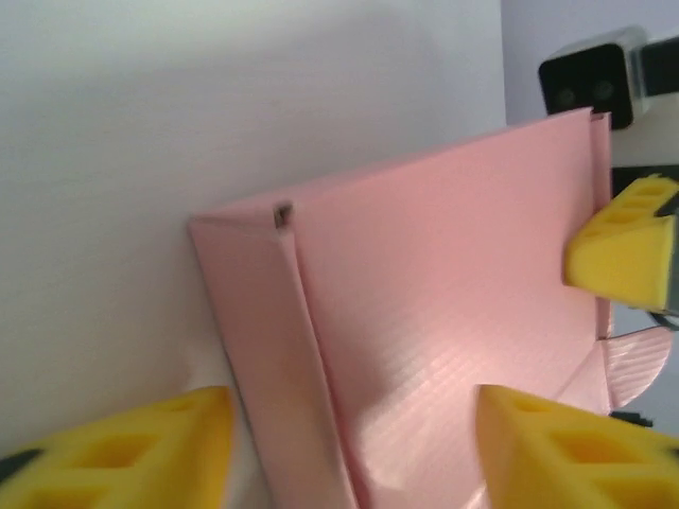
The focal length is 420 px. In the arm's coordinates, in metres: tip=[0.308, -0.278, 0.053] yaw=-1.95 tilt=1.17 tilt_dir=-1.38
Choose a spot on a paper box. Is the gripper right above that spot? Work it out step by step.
Paper box: pixel (376, 292)
Where the gripper would land: (344, 408)
Offset right in the picture ~ -0.002 m
Offset up in the picture ~ 0.026 m
Picture right, in the arm's axes = (cos(yaw), sin(yaw)) = (cos(-1.95), sin(-1.95)) = (-0.370, -0.929)
Picture up, in the arm's axes = (-sin(yaw), cos(yaw)) = (0.929, -0.370)
Move = offset right * picture right + offset up * picture up = -0.002 * (-0.370, -0.929) + 0.026 * (0.929, -0.370) = (0.025, -0.008) m
Goal = tip + move = (0.308, -0.278) + (0.025, -0.008) = (0.333, -0.286) m
Distance to move = sqrt(0.025**2 + (-0.008)**2) = 0.026 m
Lined up (within 0.02 m)? 0.026 >= 0.02, so no
